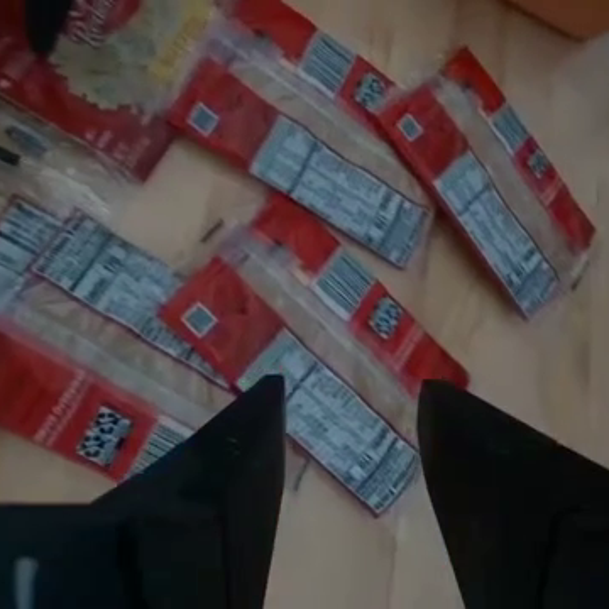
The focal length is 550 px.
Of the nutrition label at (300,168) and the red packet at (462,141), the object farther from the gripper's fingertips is the red packet.
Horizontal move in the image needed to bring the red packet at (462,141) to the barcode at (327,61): left.
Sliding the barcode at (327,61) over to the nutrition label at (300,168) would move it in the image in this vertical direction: down.
